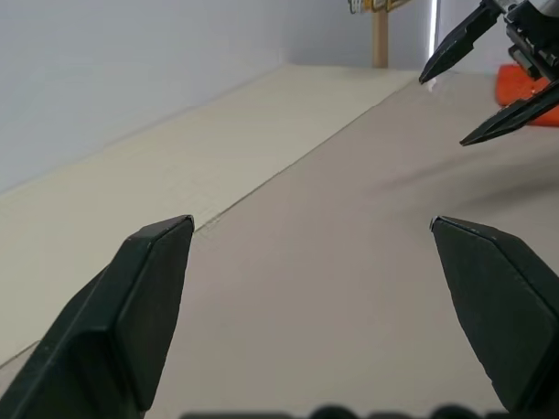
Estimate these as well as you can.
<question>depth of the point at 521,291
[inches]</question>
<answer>Maybe 2.7 in.</answer>
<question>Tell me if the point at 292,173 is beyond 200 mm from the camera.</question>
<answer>yes</answer>
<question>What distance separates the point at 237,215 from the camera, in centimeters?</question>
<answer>It's roughly 39.9 cm from the lens.</answer>
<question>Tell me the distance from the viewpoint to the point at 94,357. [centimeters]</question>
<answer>6.0 cm.</answer>
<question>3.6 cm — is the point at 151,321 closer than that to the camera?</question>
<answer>no</answer>
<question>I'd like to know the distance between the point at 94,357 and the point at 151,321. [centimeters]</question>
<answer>About 1.3 cm.</answer>
